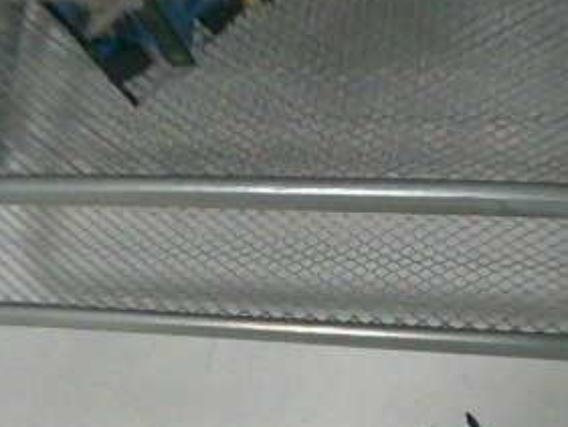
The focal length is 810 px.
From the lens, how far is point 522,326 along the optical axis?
0.731 ft

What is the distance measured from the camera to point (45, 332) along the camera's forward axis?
9.96 inches

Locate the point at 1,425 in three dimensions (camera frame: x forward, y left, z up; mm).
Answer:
(246, 85, -64)

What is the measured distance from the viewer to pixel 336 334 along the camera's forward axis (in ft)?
0.69

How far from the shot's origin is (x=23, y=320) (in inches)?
9.13

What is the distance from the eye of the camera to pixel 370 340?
0.21 meters

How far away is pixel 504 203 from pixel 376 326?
67 millimetres

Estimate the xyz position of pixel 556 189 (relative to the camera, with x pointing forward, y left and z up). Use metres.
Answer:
(0.149, -0.051, 0.005)

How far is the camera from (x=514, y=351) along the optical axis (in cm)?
19.6

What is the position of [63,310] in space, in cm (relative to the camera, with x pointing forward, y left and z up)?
(22.9, 6.1, -2.7)

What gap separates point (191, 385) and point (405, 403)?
0.209 ft

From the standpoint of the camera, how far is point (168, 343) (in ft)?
0.80

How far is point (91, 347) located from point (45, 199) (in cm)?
8.1

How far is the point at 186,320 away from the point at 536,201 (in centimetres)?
10.7

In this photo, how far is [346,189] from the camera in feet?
0.54

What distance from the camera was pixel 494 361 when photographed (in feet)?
0.73

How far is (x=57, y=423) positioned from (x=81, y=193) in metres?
0.10
